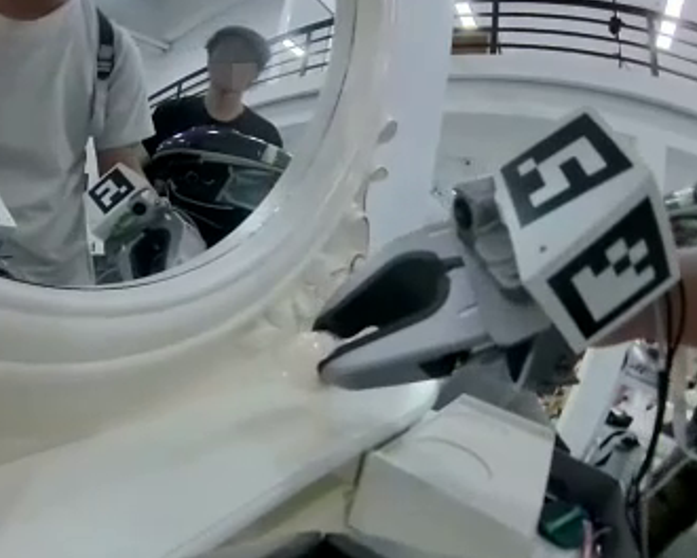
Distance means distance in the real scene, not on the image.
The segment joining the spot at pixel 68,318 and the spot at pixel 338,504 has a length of 27.7cm.
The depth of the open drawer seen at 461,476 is 23.1cm.
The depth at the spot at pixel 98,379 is 15.1cm.
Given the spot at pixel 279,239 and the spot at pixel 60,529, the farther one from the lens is the spot at pixel 279,239.
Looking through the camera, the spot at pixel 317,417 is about 25.8cm away.
